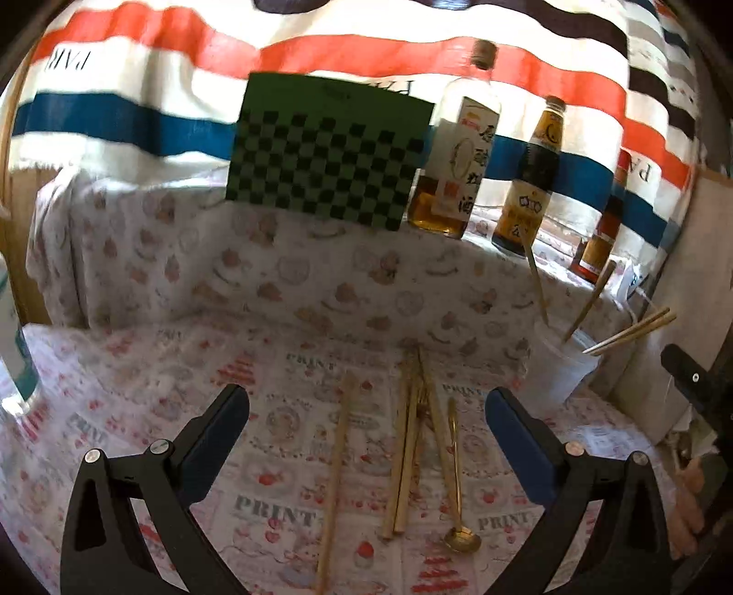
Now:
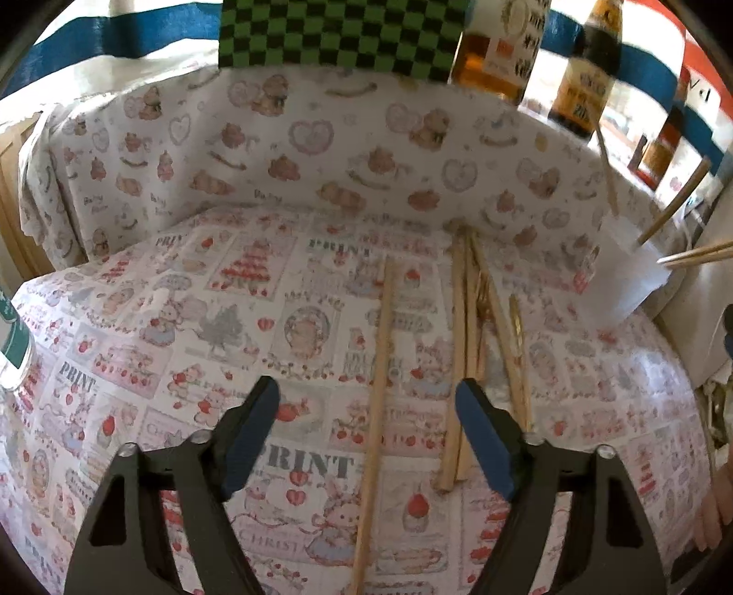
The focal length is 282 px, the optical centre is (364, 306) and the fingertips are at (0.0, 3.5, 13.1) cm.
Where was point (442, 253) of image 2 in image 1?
[393, 366]
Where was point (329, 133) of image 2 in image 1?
[307, 268]
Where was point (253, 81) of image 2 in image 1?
[251, 215]
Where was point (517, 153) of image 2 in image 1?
[458, 280]
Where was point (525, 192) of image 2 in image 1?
[466, 311]
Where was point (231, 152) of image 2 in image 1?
[228, 271]
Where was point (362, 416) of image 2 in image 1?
[322, 485]
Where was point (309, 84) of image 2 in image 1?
[294, 226]
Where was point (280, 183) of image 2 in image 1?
[266, 303]
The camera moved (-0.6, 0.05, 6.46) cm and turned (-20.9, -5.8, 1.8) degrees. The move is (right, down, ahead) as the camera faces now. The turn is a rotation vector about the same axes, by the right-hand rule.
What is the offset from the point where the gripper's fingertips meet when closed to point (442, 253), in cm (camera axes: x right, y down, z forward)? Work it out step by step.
In image 1: (393, 366)
Lens distortion: too large to triangulate
Depth ≈ 24.9 cm
Right of the camera ≈ 7.1 cm
Down from the camera ≈ -4.8 cm
Offset = (right, down, depth) - fingertips = (7.1, -4.8, 24.9) - (0.0, 3.5, 13.1) = (7.1, -8.3, 11.8) cm
Is that point where the fingertips would close? no
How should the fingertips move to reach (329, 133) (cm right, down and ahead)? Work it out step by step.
In image 1: (307, 268)
Lens distortion: too large to triangulate
Depth ≈ 19.7 cm
Right of the camera ≈ -2.9 cm
Down from the camera ≈ -14.0 cm
Offset = (right, down, depth) - fingertips = (-2.9, -14.0, 19.7) - (0.0, 3.5, 13.1) = (-2.9, -17.5, 6.6) cm
Is that point where the fingertips would close? no
